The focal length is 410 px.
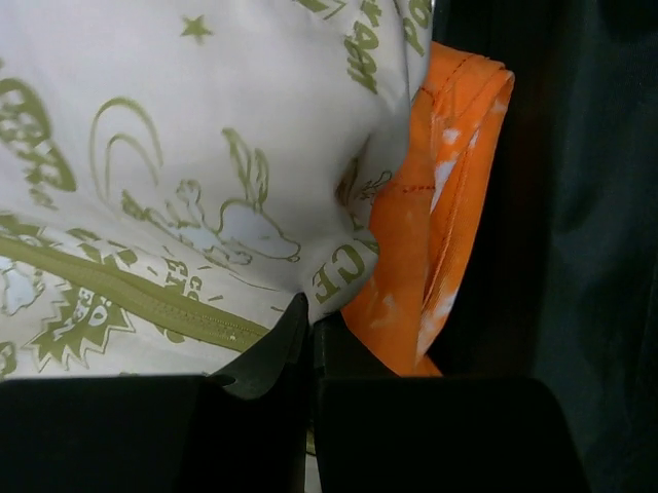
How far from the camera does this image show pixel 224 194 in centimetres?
12.9

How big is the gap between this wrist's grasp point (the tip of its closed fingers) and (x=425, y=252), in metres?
0.047

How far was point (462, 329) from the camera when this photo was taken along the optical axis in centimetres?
18.5

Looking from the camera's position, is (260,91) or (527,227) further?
(527,227)

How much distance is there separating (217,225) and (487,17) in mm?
135

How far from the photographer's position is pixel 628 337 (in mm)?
140

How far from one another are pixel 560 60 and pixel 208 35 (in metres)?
0.109

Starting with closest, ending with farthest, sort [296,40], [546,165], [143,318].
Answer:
1. [296,40]
2. [546,165]
3. [143,318]

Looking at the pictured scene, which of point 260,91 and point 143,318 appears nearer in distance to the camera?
point 260,91

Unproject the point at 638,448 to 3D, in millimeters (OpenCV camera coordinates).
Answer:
(110, 71, 144)

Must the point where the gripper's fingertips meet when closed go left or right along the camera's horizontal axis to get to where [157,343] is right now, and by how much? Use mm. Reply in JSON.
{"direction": "left", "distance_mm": 66}

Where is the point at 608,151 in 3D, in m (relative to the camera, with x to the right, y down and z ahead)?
(0.088, -0.031, 0.128)

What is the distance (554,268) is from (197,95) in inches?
5.04

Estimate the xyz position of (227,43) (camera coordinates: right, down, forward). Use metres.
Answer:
(-0.029, -0.058, 0.114)

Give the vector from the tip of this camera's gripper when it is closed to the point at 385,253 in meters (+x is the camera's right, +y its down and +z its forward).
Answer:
(0.026, -0.018, 0.006)

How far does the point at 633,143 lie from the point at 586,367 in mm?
78

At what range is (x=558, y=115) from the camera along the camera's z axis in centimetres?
13.0

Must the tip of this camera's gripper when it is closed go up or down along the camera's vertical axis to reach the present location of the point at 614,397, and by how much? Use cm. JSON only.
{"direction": "down", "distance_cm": 3.4}

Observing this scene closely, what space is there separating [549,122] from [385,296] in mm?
84

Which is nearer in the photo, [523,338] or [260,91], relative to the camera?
[260,91]

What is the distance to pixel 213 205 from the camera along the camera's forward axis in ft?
0.434

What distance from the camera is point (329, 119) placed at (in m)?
0.118

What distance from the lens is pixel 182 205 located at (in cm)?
13.5

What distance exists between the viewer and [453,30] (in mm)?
177

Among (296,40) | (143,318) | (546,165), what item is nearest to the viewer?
(296,40)

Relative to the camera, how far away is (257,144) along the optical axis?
12.0cm

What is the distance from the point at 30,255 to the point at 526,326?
0.209 meters
